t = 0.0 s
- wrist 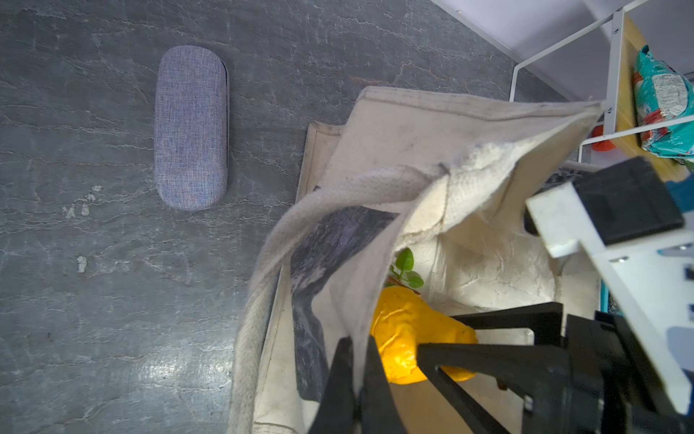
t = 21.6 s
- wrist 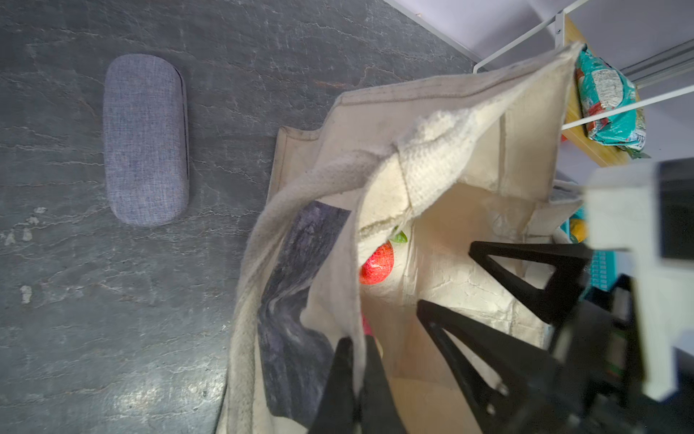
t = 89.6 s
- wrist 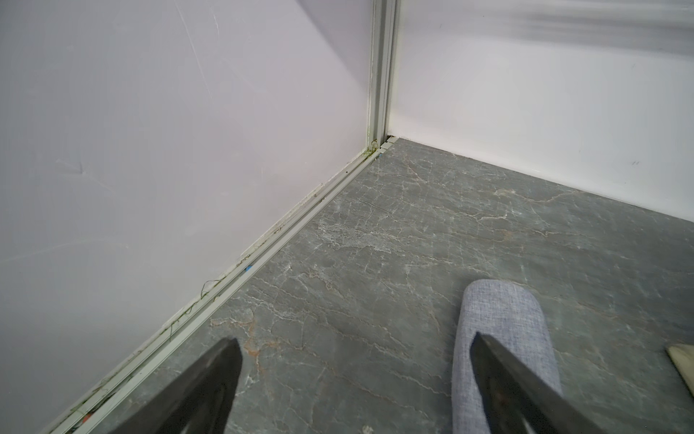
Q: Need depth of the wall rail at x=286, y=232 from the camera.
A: 12 inches
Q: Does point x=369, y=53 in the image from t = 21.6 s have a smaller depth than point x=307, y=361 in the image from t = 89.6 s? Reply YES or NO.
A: NO
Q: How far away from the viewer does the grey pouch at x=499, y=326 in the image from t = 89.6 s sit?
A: 8 inches
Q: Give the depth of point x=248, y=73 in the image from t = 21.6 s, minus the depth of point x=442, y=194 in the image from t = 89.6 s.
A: -2 inches
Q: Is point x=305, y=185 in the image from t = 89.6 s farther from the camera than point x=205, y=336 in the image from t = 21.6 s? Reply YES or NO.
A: YES
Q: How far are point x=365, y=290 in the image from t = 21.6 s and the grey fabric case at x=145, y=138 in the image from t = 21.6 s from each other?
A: 11 inches
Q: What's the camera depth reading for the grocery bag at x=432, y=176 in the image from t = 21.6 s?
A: 3 inches
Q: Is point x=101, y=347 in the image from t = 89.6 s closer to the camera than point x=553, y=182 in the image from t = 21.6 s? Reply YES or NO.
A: NO
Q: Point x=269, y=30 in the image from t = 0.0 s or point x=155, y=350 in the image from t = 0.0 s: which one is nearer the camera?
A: Point x=155, y=350 in the image from t = 0.0 s
